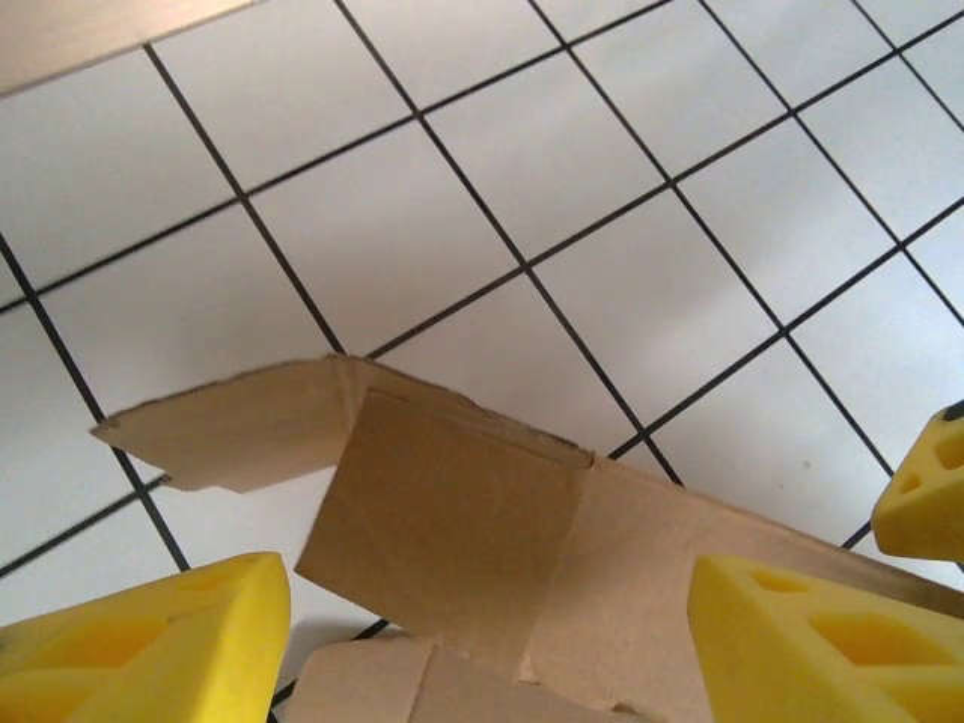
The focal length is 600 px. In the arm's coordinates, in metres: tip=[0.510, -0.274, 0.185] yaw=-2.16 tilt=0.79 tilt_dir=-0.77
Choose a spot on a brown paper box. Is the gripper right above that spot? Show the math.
Brown paper box: pixel (369, 681)
Spot straight below the gripper: (415, 565)
Offset right in the picture ≈ -0.017 m
Offset up in the picture ≈ -0.045 m
Picture right, in the arm's axes = (cos(yaw), sin(yaw)) = (cos(-2.16), sin(-2.16)) = (-0.556, -0.831)
Picture up, in the arm's axes = (-sin(yaw), cos(yaw)) = (0.831, -0.556)
Move = offset right * picture right + offset up * picture up = -0.017 * (-0.556, -0.831) + (-0.045) * (0.831, -0.556) = (-0.028, 0.039) m
Target = tip + move = (0.510, -0.274) + (-0.028, 0.039) = (0.482, -0.235) m
Distance to move = sqrt((-0.028)^2 + 0.039^2) = 0.048 m
Lined up (within 0.02 m)? 0.048 >= 0.02, so no
